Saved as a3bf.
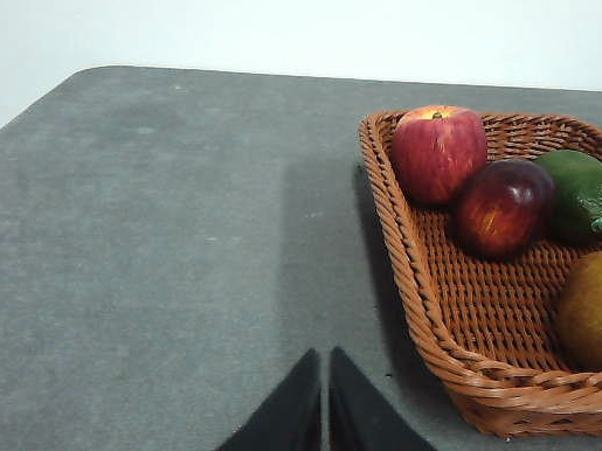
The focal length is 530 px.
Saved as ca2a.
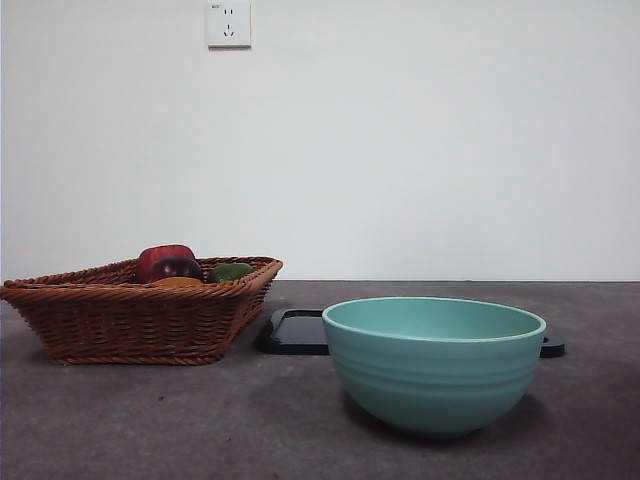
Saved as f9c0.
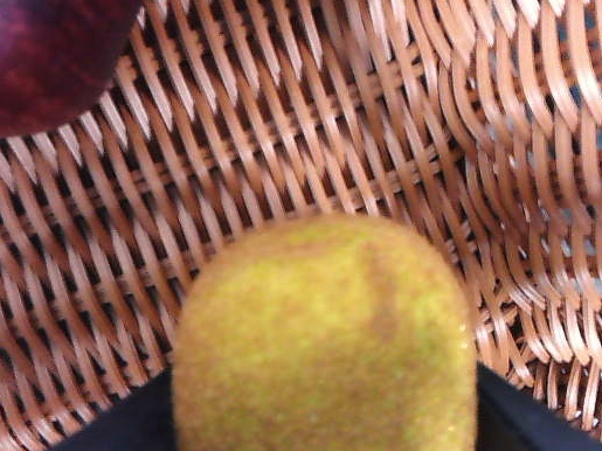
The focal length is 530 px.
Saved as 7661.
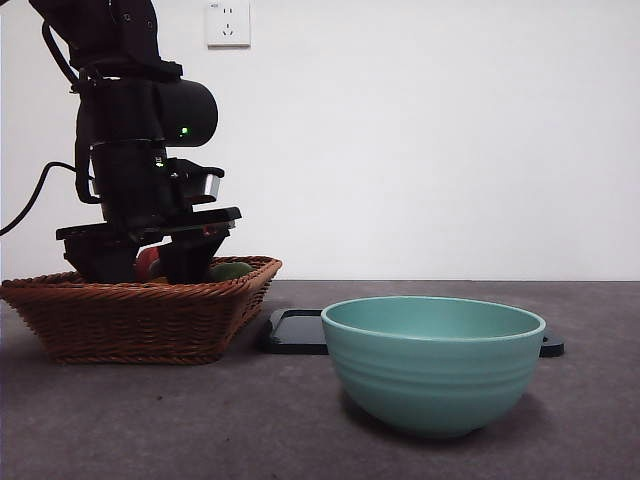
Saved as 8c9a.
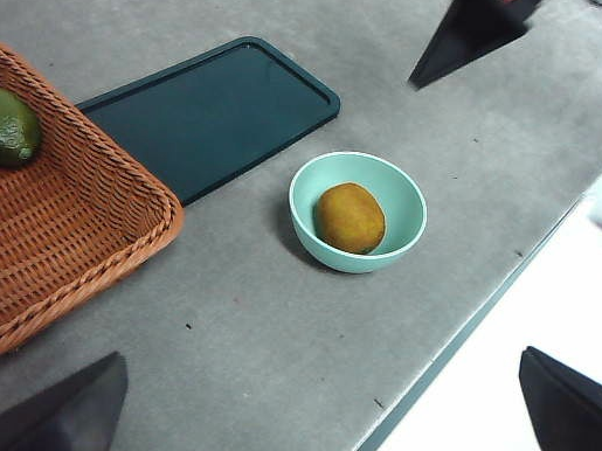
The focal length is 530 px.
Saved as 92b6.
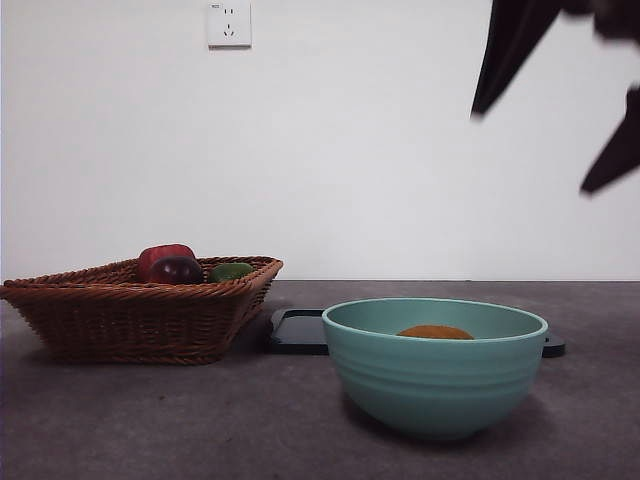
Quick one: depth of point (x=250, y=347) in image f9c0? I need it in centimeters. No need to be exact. 8 cm.
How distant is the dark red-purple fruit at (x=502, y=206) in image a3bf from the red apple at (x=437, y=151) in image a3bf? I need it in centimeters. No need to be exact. 7 cm.
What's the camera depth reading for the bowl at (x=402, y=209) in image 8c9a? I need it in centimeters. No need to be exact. 48 cm.
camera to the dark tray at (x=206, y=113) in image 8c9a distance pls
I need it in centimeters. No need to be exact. 57 cm.
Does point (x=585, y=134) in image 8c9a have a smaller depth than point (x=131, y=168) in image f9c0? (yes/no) No.
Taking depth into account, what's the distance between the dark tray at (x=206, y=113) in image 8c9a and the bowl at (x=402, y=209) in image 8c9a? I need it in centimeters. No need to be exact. 24 cm.
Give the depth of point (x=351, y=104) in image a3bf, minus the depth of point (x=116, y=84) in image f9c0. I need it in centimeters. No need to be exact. 51 cm.
